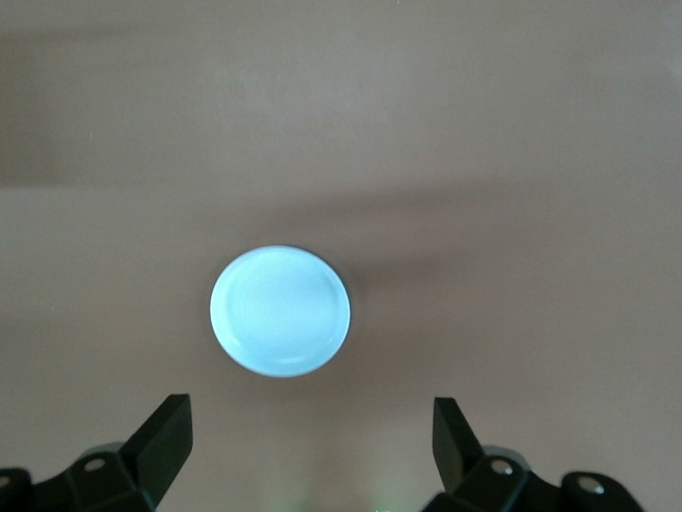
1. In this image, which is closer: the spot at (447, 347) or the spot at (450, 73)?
the spot at (450, 73)
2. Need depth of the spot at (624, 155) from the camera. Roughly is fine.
0.52 metres
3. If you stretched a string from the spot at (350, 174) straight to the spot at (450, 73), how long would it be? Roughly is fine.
0.17 metres
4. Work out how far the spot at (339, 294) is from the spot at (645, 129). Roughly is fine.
0.44 metres
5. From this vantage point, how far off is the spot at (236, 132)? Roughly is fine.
0.50 metres
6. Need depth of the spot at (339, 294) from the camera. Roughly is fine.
0.55 metres
